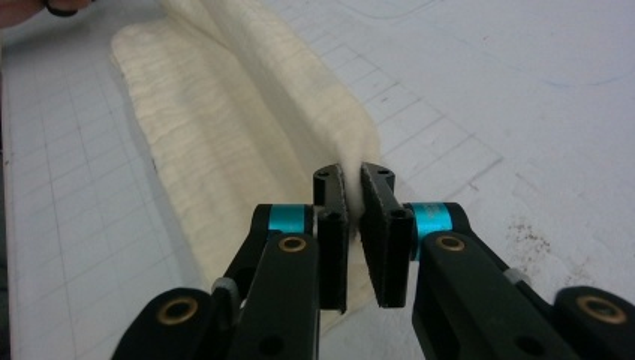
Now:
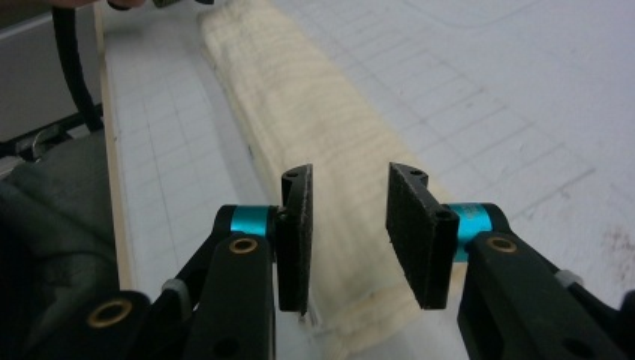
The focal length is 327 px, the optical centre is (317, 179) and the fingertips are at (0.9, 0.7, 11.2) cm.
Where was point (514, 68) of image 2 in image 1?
[429, 58]
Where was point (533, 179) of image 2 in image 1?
[444, 173]
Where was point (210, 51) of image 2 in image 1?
[118, 57]
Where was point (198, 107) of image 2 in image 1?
[103, 120]
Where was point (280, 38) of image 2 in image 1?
[197, 37]
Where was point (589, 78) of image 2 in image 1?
[499, 66]
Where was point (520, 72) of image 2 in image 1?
[435, 62]
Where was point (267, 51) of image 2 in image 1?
[181, 53]
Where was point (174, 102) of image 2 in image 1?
[77, 116]
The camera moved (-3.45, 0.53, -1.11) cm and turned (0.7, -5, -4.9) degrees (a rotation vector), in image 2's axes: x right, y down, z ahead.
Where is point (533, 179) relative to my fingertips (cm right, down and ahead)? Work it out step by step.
In image 1: (444, 173)
Lens distortion: small
Corrected for the turn = (444, 173) rotated by (-0.7, 5, 4.9) degrees = (478, 189)
Shift in x = 478 - 533 = -55 px
Pixels from centre = 478 - 317 = 161 px
Depth = (focal length · move right - pixels from centre · move ahead) / shift = (327 · (-3.45) - 161 · (-1.11)) / (-55) = (-1128.15 - (-178.71)) / (-55) = -949.44 / (-55) = 17.3 cm
Right of the camera ≈ 11.6 cm
Down from the camera ≈ 0.0 cm
Offset = (right, down, depth) - fingertips = (11.6, 0.0, 17.3) - (0.9, 0.7, 11.2) = (10.7, -0.7, 6.1) cm
Between the fingers? no
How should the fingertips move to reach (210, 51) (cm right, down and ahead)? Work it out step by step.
In image 1: (118, 57)
Lens distortion: small
Corrected for the turn = (118, 57) rotated by (-0.7, 5, 4.9) degrees = (166, 52)
Shift in x = 166 - 210 = -44 px
Pixels from centre = 166 - 317 = -151 px
Depth = (focal length · move right - pixels from centre · move ahead) / shift = (327 · (-3.45) - (-151) · (-1.11)) / (-44) = (-1128.15 - 167.61) / (-44) = -1295.76 / (-44) = 29.4 cm
Right of the camera = (x - centre x) · depth / focal length = (210 - 317) · 29.4 / 327 = -9.6 cm
Down from the camera = (y - centre y) · depth / focal length = (51 - 179) · 29.4 / 327 = -11.5 cm
Offset = (right, down, depth) - fingertips = (-9.6, -11.5, 29.4) - (0.9, 0.7, 11.2) = (-10.5, -12.2, 18.2) cm
Between the fingers? no
